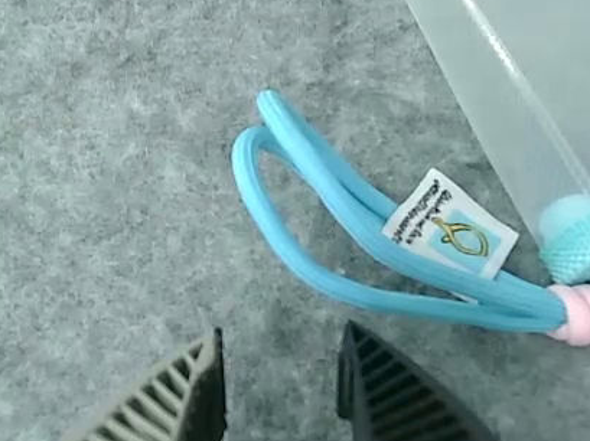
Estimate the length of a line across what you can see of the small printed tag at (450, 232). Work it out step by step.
True size ≈ 2.9 cm
Edge pixels: (407, 199), (498, 270)
Size in pixels = √((498 − 407)² + (270 − 199)²) = 115 px
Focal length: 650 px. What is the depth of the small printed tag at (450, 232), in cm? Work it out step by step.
Distance from the camera = focal length × true size / size in pixels = 650 × 2.9 / 115 = 16.4 cm
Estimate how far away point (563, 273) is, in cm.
15.5
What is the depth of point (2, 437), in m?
0.16
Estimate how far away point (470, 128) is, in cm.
18.2
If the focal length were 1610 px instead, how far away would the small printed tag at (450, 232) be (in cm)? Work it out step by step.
Distance from the camera = focal length × true size / size in pixels = 1610 × 2.9 / 115 = 40.6 cm
